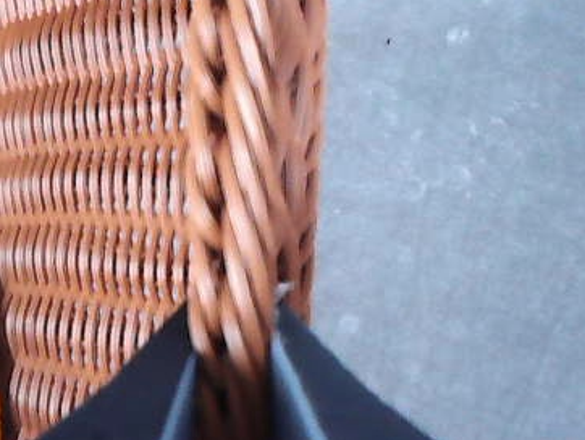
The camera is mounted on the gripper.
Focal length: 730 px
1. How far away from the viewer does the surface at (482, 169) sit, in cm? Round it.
40 centimetres
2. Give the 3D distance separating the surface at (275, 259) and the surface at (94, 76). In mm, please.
125 millimetres
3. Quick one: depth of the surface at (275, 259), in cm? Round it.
11 centimetres
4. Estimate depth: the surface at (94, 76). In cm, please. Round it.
21 centimetres
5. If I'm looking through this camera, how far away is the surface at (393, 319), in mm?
382 millimetres
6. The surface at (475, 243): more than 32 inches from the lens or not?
no
